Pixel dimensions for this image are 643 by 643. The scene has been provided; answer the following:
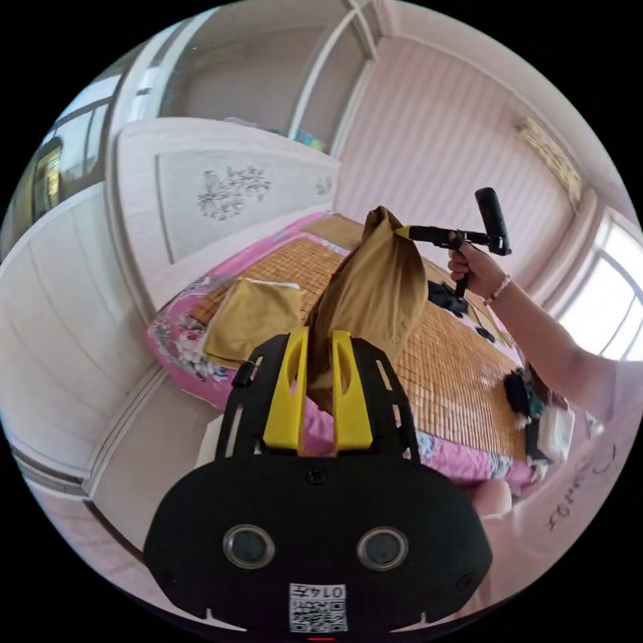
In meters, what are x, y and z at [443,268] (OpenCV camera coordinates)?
(1.490, -0.724, 2.005)

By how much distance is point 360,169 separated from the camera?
1.66 meters

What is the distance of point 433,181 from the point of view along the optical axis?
1.50 m

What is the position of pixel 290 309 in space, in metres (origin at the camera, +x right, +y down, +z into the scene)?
(-0.113, -0.060, 0.620)

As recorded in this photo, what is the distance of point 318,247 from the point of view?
118.8 cm

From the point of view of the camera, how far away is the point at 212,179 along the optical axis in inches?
19.06

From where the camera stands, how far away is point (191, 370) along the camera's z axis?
1.628ft

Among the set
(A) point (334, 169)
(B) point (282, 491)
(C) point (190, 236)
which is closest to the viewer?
(B) point (282, 491)

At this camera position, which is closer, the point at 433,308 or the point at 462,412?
the point at 462,412

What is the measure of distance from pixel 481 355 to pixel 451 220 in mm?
1669

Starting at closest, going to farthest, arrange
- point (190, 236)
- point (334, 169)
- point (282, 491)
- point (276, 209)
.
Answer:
point (282, 491) < point (190, 236) < point (276, 209) < point (334, 169)

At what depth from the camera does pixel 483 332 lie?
1.26 metres

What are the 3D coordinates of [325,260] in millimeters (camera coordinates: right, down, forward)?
(5, -403, 1095)

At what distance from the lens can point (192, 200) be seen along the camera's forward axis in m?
0.46

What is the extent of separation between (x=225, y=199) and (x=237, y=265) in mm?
307

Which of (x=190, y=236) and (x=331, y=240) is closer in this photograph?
(x=190, y=236)

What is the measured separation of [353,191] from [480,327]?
6.504ft

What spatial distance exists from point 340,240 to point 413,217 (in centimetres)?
120.2

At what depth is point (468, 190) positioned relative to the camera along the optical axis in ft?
4.61

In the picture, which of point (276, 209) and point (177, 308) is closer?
point (177, 308)

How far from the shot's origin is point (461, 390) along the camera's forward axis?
0.74 metres

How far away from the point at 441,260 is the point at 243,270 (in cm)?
234.5

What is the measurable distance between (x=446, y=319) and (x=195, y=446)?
5.594ft
